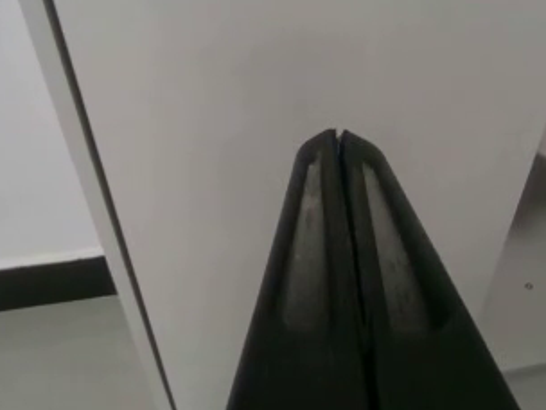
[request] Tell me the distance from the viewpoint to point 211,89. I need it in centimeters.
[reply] 25.5 centimeters.
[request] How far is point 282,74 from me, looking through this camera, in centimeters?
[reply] I'd estimate 25.8 centimeters.
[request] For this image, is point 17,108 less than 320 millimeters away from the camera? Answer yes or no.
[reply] no
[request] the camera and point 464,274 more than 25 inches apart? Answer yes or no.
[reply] no
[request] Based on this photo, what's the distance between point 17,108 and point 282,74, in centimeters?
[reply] Estimated: 40.4 centimeters.
